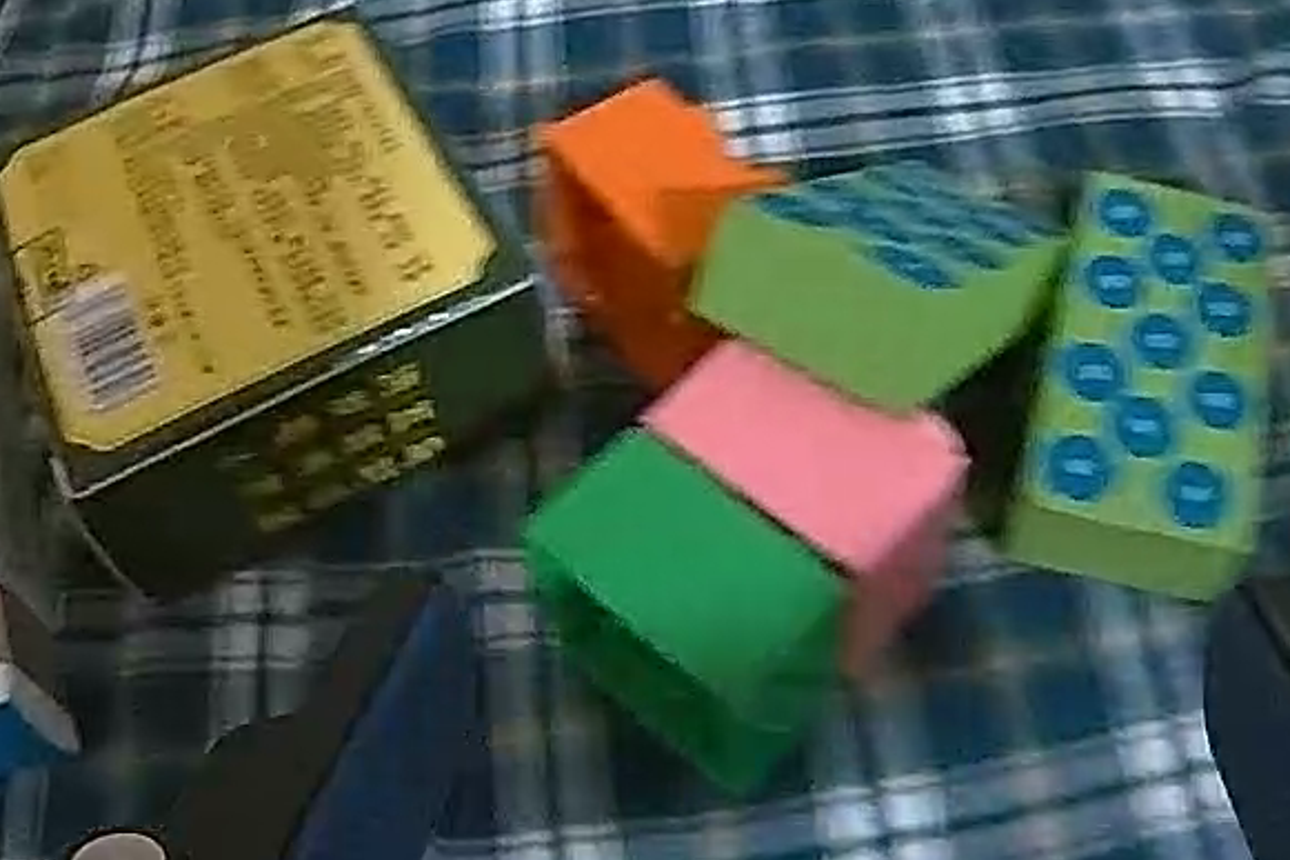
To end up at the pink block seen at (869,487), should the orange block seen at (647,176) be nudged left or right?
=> right
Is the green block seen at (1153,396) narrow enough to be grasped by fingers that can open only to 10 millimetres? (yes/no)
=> No
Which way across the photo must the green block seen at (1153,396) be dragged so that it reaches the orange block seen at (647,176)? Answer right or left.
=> left
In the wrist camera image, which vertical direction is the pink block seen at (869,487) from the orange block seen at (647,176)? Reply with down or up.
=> down
